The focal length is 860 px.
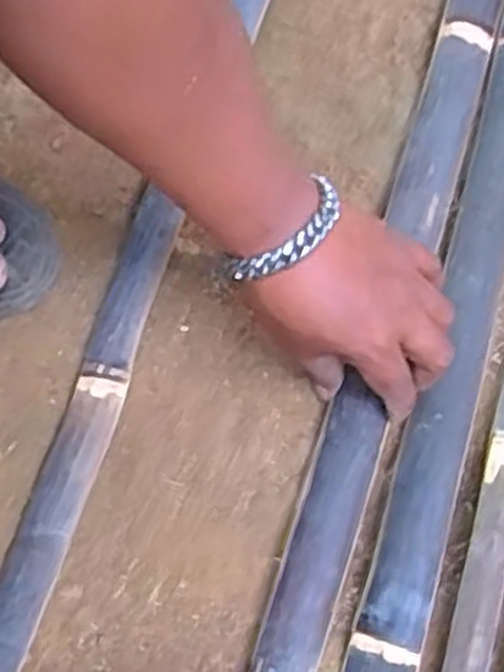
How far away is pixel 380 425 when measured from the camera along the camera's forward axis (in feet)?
1.704

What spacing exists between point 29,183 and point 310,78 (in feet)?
0.680

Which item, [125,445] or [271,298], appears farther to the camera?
[125,445]

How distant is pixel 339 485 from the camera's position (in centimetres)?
51.2

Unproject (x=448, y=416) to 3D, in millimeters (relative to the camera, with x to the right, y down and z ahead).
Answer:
(122, 50, 524)

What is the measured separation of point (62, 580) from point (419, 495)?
0.225 metres

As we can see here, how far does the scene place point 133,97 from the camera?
0.353m

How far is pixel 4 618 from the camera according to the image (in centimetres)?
49.8

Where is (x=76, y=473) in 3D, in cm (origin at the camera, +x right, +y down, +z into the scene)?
(-10.8, 8.6, 52.5)

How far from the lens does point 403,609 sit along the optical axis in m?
0.482

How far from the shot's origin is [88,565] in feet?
1.700

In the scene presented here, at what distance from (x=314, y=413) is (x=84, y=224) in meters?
0.207

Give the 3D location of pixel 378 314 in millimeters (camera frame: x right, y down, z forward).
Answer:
(68, -10, 460)

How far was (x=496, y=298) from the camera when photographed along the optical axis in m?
0.553

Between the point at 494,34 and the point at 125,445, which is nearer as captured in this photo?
the point at 125,445

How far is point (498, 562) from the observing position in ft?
1.598

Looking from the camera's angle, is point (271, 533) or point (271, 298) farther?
point (271, 533)

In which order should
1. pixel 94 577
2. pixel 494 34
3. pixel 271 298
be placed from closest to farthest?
1. pixel 271 298
2. pixel 94 577
3. pixel 494 34

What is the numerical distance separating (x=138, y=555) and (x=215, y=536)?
4.9cm

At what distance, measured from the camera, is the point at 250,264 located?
1.495 feet

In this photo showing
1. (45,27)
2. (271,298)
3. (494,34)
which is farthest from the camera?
(494,34)

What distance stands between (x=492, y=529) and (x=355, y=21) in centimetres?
37.2

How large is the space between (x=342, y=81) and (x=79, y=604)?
393 millimetres
